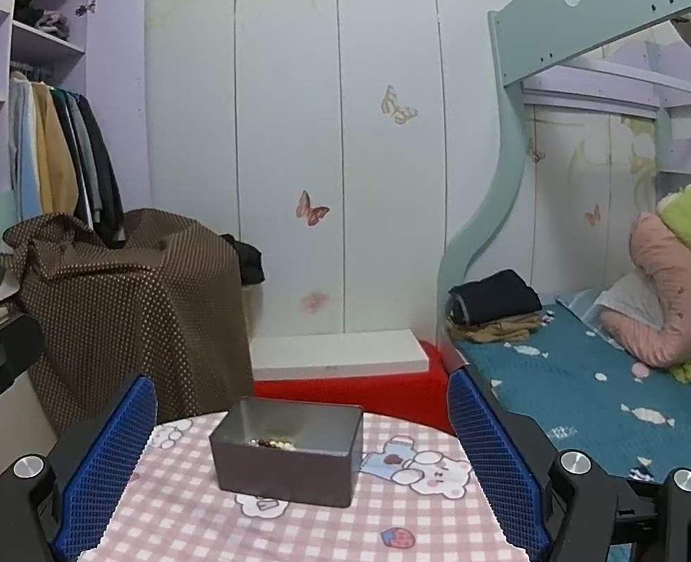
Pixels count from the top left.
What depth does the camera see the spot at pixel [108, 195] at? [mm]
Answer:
1361 mm from the camera.
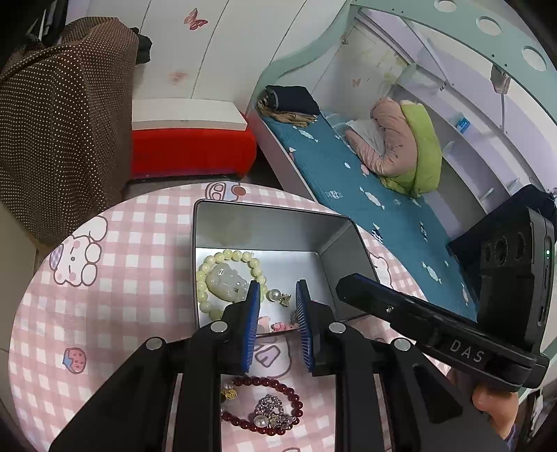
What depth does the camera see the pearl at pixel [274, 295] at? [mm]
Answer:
195 mm from the camera.
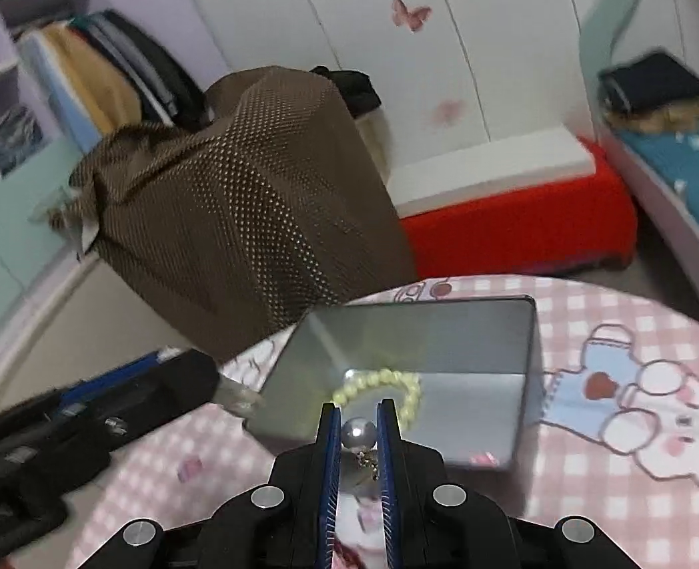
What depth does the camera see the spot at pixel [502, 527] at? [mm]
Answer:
64 mm from the camera.
